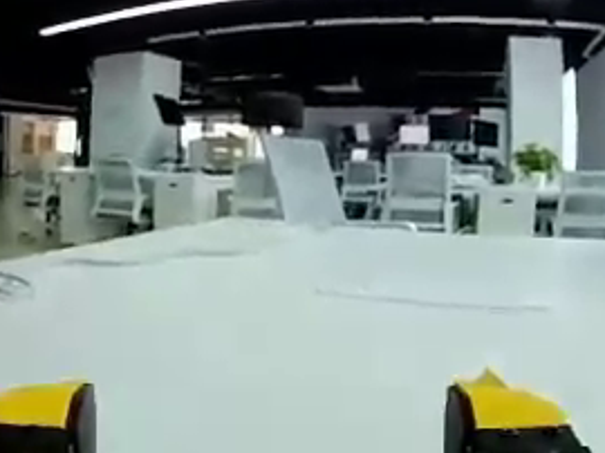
**Question:** What distance is the spot at pixel (160,81) from the camera at? Answer in inches. Digits only.
**Answer:** 202.4

**Question:** At what distance from the camera does the spot at pixel (375,142) appear? Answer in inches. Digits only.
**Answer:** 210.8

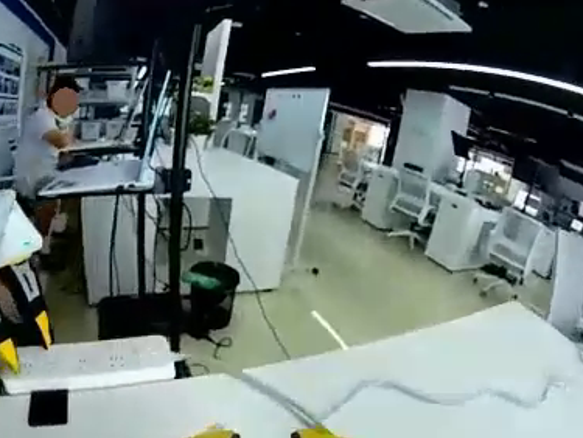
**Question:** What distance is the spot at pixel (28,278) from the camera at? Answer in inches. Digits only.
**Answer:** 11.8

**Question:** At what distance from the camera does the spot at pixel (50,255) appear? Answer in inches. Digits only.
**Answer:** 79.8

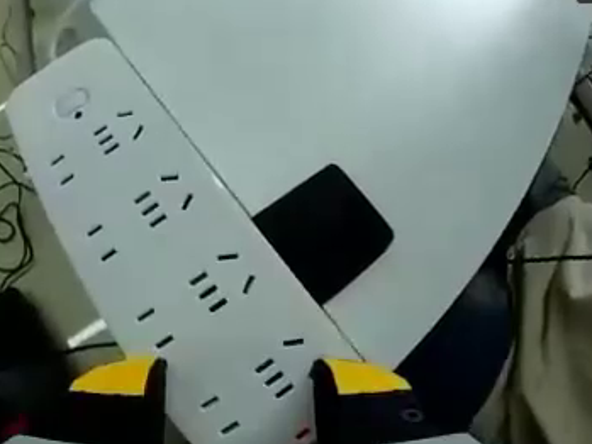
**Question:** What distance is the spot at pixel (138,399) from the camera at? Answer in inches. Digits only.
**Answer:** 3.0

**Question:** At what distance from the camera does the spot at pixel (326,48) appear? Answer in inches. Digits only.
**Answer:** 8.4

